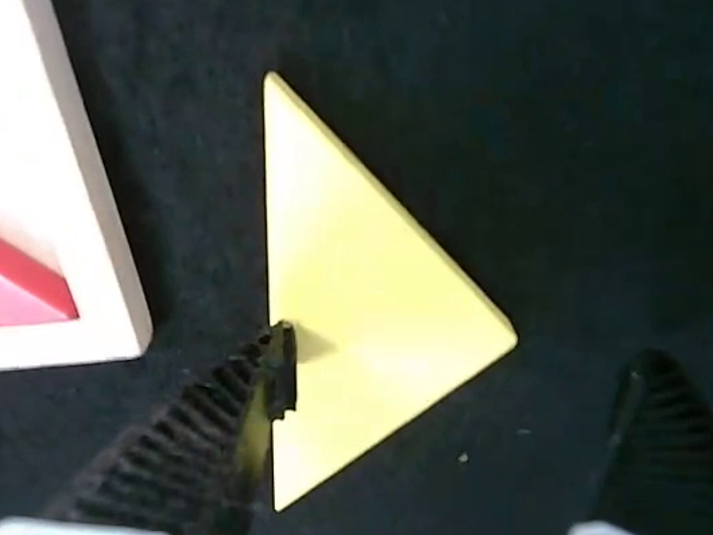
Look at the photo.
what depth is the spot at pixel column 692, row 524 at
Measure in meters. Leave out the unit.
0.081
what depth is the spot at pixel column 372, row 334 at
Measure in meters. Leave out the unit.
0.124
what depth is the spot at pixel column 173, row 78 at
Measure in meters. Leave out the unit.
0.107
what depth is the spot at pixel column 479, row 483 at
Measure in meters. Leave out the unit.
0.148
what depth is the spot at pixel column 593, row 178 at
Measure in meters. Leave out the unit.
0.115
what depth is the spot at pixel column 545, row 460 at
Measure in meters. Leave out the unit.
0.144
